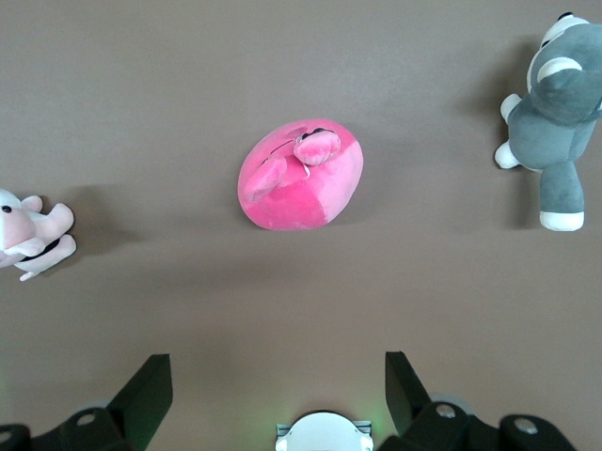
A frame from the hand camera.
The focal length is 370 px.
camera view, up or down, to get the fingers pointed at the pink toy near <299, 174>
The gripper should go up.
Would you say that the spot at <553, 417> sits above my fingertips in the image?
No.
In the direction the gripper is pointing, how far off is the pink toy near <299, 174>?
About 0.285 metres along the axis.
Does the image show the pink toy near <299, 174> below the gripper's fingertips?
No.
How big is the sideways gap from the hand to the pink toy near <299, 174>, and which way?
That's 0.009 metres right.
